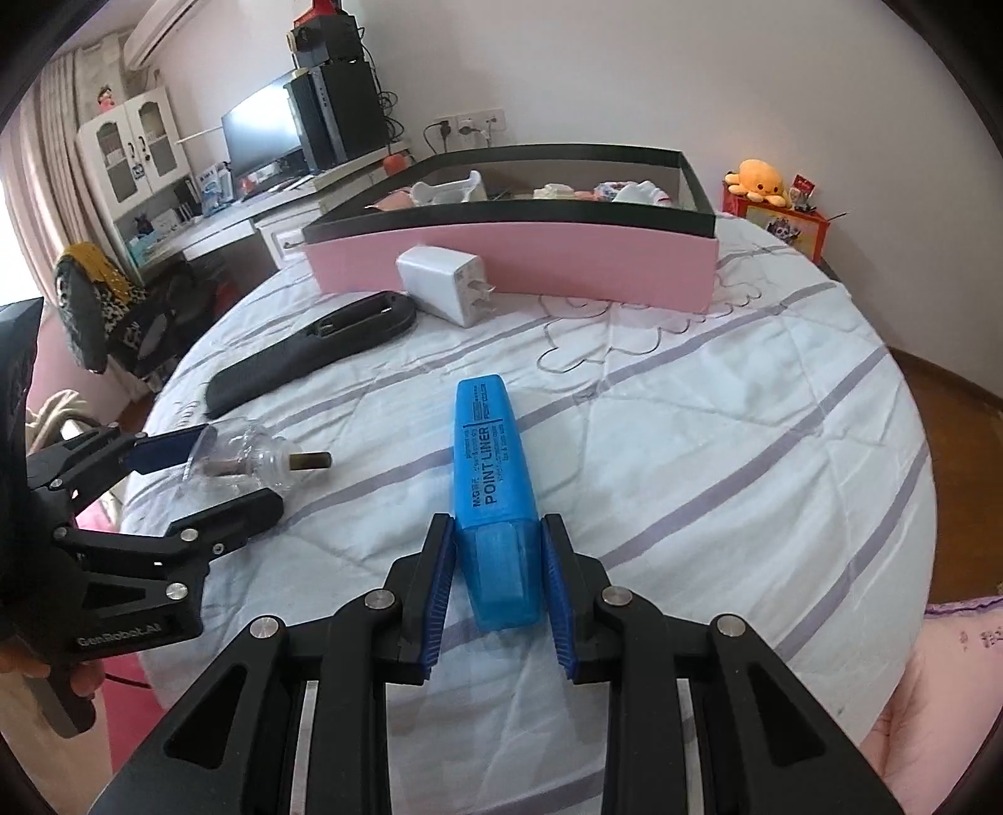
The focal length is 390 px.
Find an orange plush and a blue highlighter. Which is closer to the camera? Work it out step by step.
Orange plush: at (763, 180), depth ~ 70.1 cm
Blue highlighter: at (492, 477), depth ~ 12.1 cm
Comparison: 12.1 < 70.1
Closer: blue highlighter
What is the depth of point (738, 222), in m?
0.267
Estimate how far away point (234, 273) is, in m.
1.874
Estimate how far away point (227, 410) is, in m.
0.193
